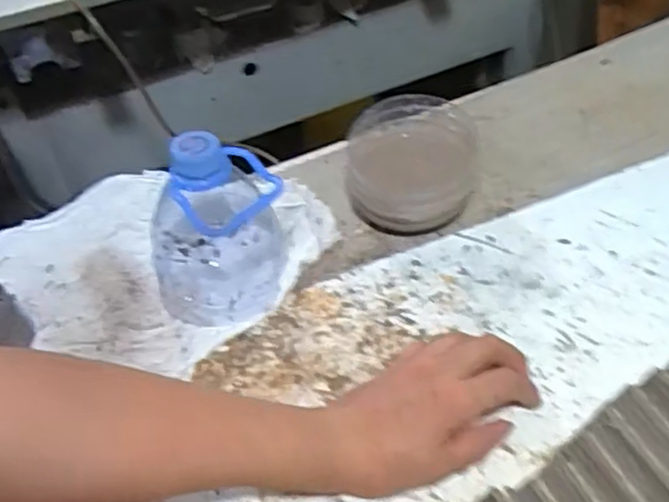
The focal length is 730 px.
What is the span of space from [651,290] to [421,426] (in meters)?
0.214

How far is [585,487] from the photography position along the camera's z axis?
37.5cm

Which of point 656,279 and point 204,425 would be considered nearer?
point 204,425

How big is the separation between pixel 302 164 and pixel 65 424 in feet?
1.318

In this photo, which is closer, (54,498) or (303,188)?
(54,498)

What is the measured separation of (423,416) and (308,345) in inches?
4.91

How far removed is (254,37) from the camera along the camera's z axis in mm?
1626

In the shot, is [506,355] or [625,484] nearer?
[625,484]

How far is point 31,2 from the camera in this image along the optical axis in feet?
3.523

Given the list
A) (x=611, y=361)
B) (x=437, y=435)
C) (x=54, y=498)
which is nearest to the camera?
(x=54, y=498)

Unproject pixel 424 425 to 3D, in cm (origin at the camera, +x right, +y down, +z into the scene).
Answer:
(5.1, 10.0, 41.4)

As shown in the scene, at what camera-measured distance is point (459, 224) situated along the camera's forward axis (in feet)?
1.906

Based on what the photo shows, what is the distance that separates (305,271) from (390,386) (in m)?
0.158

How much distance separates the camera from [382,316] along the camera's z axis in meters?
0.525

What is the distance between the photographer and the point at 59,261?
0.571 meters

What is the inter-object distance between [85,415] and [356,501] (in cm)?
18.4

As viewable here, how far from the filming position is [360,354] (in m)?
0.505

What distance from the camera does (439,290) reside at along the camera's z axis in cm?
53.5

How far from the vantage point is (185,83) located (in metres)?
1.666

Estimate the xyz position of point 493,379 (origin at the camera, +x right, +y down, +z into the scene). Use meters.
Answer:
(0.094, 0.077, 0.430)

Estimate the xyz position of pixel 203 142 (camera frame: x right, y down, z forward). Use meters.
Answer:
(-0.085, -0.070, 0.476)

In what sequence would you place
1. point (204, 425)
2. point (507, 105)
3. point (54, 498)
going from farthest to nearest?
point (507, 105)
point (204, 425)
point (54, 498)

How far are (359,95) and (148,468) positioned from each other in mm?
1490
